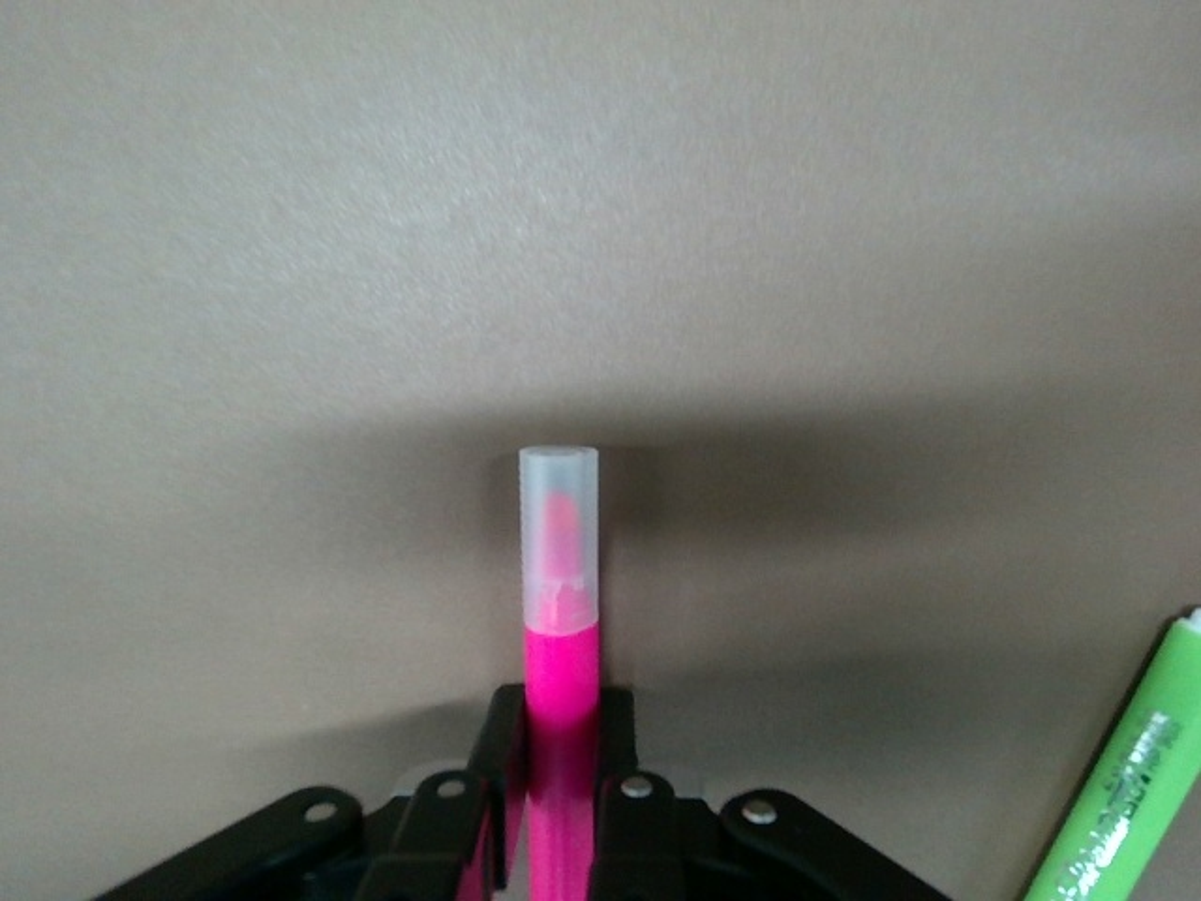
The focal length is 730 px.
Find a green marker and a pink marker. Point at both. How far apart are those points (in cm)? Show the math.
Green marker: at (1132, 796), depth ≈ 15.3 cm
Pink marker: at (556, 473), depth ≈ 13.3 cm
Gap across the image ≈ 13.9 cm
Depth gap = 15.3 - 13.3 = 2.0 cm
Distance = √(gap across the image² + depth gap²) = √(13.9² + 2.0²) = 14.0 cm
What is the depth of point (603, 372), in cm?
14.3
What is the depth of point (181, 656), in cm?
14.9
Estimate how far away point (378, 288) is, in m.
0.139
